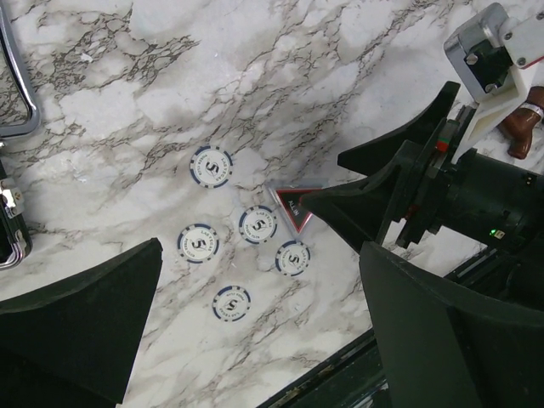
Hey, is the blue-white chip seen at (212, 165) within 9 centimetres of your fingertips right now? Write 1 for yes and 0 for no.

0

